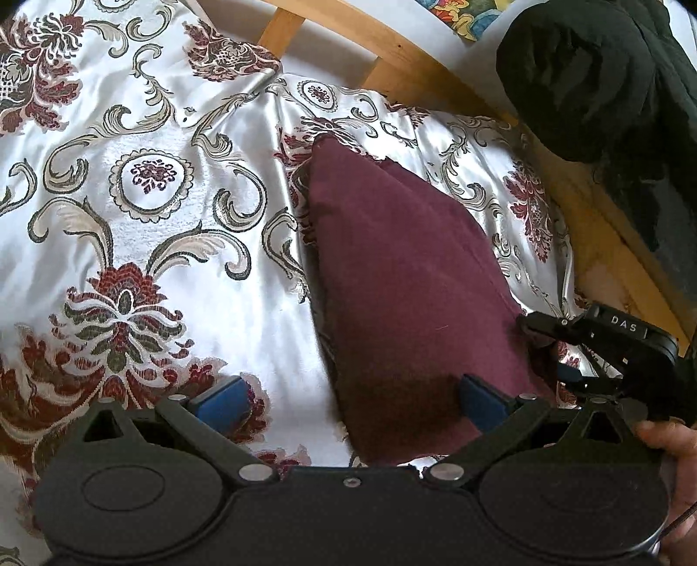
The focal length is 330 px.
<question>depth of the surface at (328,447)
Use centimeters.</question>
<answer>around 16.5 centimeters</answer>
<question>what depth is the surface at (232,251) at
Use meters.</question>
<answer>around 0.211 meters</answer>
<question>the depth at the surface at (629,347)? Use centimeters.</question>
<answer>around 16.3 centimeters</answer>
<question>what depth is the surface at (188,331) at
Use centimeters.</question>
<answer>around 16.5 centimeters</answer>
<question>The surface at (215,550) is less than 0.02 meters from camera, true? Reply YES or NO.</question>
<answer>NO</answer>
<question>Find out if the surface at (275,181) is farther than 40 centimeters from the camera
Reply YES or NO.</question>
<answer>NO</answer>
